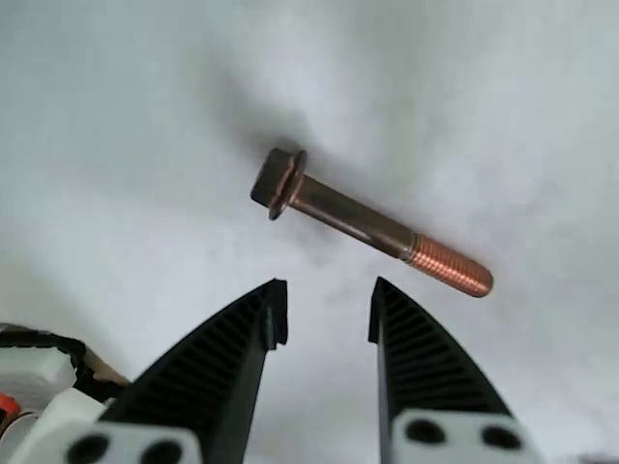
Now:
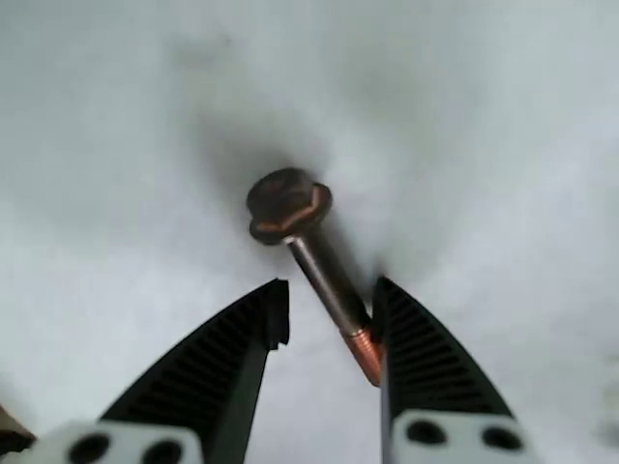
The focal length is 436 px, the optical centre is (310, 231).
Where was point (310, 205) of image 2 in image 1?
moved
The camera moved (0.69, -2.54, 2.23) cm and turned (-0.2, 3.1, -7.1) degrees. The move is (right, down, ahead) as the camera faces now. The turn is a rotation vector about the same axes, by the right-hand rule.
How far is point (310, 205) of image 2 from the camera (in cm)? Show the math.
Same point in image 1: it moved, so can't triangulate
Depth ≈ 10.9 cm
